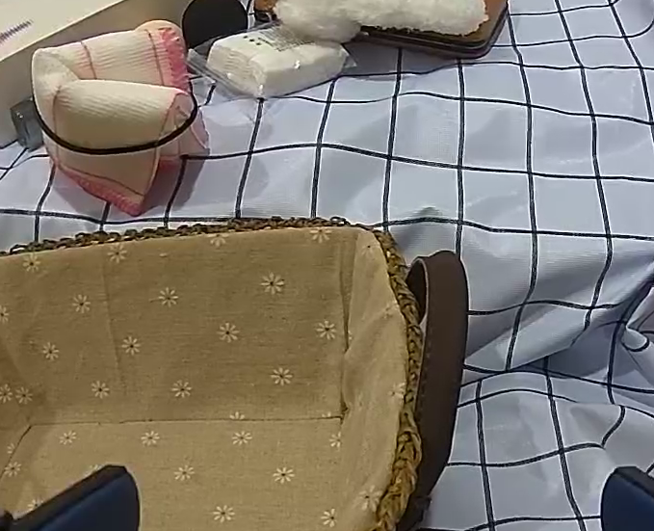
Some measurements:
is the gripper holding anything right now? No, the jaws are apart with nothing visible between them.
the spot at (108, 375) or the rolled pink-and-white towel at (117, 110) nearer to camera the rolled pink-and-white towel at (117, 110)
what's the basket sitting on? It's on a white cloth with a dark grid pattern.
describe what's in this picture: A wrist-camera view of a fabric-lined woven basket on a checked cloth, with a rolled towel, a white packet and a few other items behind it.
Could you check which is nearer to the camera, the spot at (629, 42) or the spot at (155, 205)? the spot at (155, 205)
Estimate the distance from the camera to the white box at (90, 18). (Unit: millimeters) 376 millimetres
